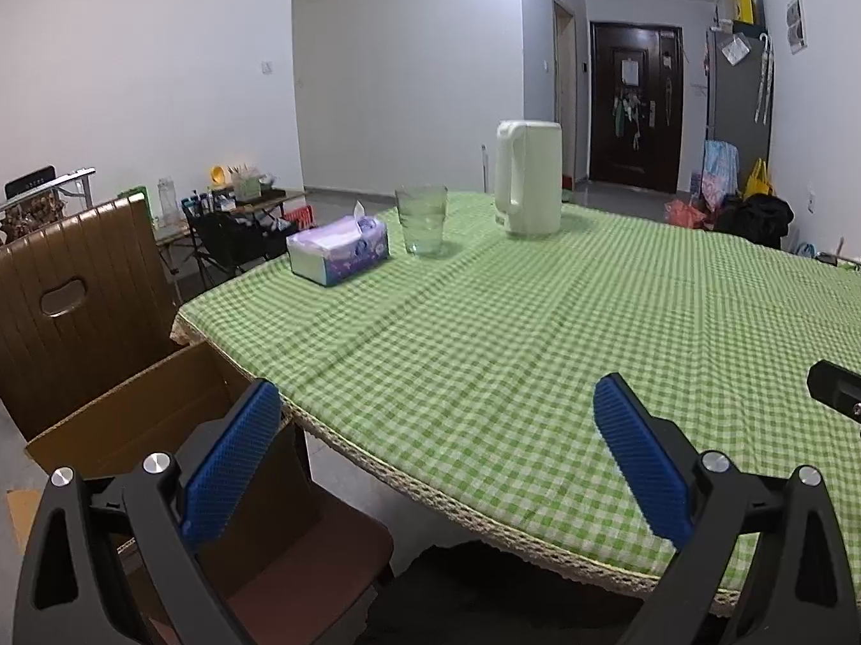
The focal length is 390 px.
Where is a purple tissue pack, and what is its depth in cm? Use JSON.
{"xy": [339, 249], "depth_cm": 55.9}
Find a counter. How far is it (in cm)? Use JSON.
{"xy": [567, 326], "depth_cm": 44.6}
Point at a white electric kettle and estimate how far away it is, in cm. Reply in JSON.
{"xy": [527, 178], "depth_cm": 70.0}
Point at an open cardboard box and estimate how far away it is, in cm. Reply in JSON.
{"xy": [140, 415], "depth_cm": 35.4}
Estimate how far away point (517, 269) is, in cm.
59.8
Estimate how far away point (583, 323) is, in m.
0.450
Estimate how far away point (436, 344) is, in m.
0.426
